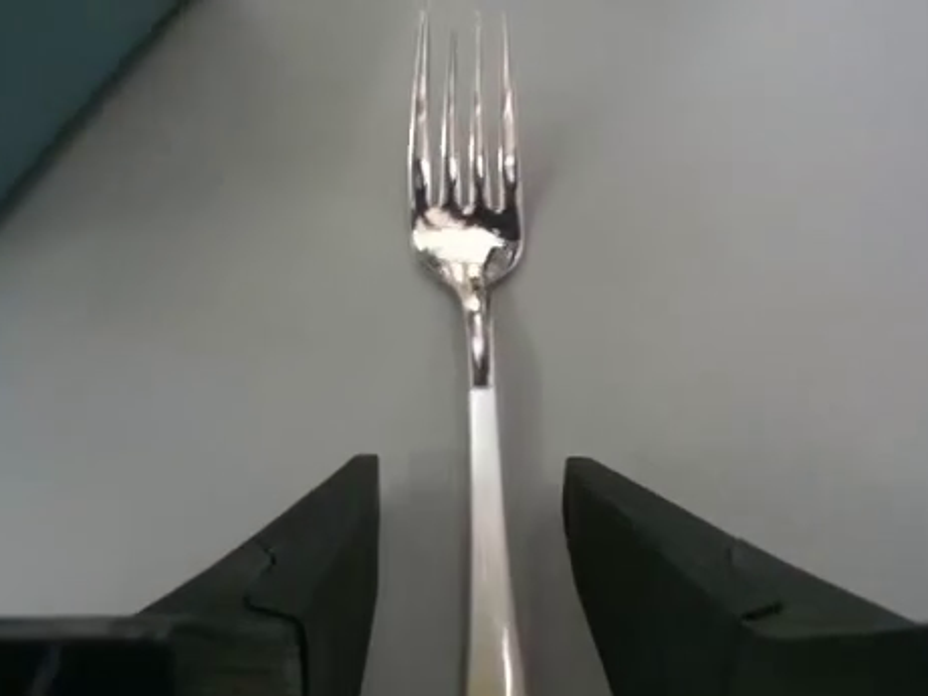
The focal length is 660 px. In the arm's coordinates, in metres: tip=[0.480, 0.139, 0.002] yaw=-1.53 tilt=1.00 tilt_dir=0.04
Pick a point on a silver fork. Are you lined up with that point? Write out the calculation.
Silver fork: pixel (469, 303)
Spot straight below the gripper: (475, 482)
Error right in the picture ≈ 0.001 m
Error up in the picture ≈ 0.037 m
Picture right, in the arm's axes = (cos(yaw), sin(yaw)) = (cos(-1.53), sin(-1.53)) = (0.041, -0.999)
Picture up, in the arm's axes = (-sin(yaw), cos(yaw)) = (0.999, 0.041)
Move = error right × picture right + error up × picture up = 0.001 × (0.041, -0.999) + 0.037 × (0.999, 0.041) = (0.037, 0.001) m
New position = tip + move = (0.480, 0.139) + (0.037, 0.001) = (0.517, 0.140) m
Distance to move = √(0.037² + 0.001²) = 0.037 m
Lined up (within 0.02 m)? 0.037 ≥ 0.02, so no
